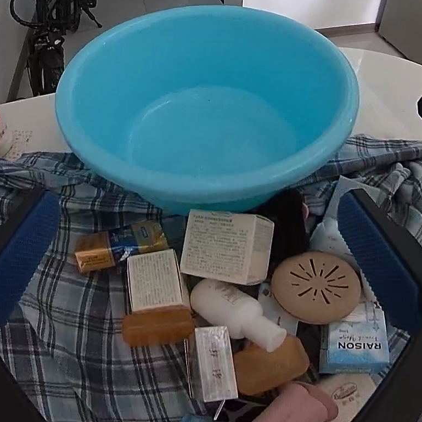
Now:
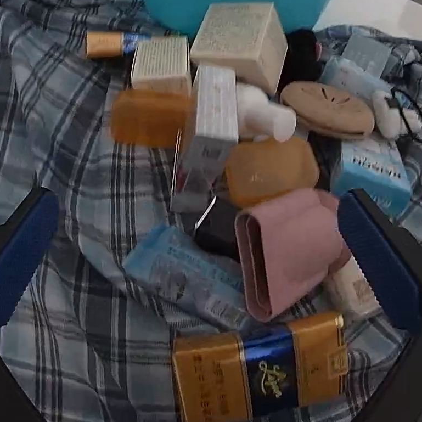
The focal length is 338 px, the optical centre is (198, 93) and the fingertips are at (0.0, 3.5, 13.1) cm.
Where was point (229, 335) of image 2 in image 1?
out of view
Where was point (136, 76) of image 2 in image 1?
[136, 303]
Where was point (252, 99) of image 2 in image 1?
[245, 317]
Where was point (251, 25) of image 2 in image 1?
[236, 244]
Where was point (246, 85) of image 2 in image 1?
[238, 295]
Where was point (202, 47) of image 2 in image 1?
[191, 265]
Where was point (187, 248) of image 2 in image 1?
out of view
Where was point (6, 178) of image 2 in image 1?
[53, 395]
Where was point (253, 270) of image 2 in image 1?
out of view
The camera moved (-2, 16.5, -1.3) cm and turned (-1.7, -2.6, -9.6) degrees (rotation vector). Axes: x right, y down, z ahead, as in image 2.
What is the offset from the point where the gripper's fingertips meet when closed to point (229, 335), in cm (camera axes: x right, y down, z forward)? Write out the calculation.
In image 1: out of view, so can't triangulate
Depth ≈ 13.6 cm
Right of the camera ≈ 1.5 cm
Down from the camera ≈ 12.0 cm
Offset = (right, down, depth) - fingertips = (1.5, 12.0, 13.6) - (0.0, 3.5, 13.1) = (1.5, 8.5, 0.5) cm
Between the fingers? no
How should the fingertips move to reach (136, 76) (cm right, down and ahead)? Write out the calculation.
In image 1: (136, 303)
Lens distortion: too large to triangulate
Depth ≈ 24.7 cm
Right of the camera = (x - centre x) * depth / focal length = (136 - 198) * 24.7 / 338 = -4.5 cm
Down from the camera = (y - centre y) * depth / focal length = (76 - 93) * 24.7 / 338 = -1.2 cm
Offset = (right, down, depth) - fingertips = (-4.5, -1.2, 24.7) - (0.0, 3.5, 13.1) = (-4.5, -4.7, 11.6) cm
Between the fingers? no
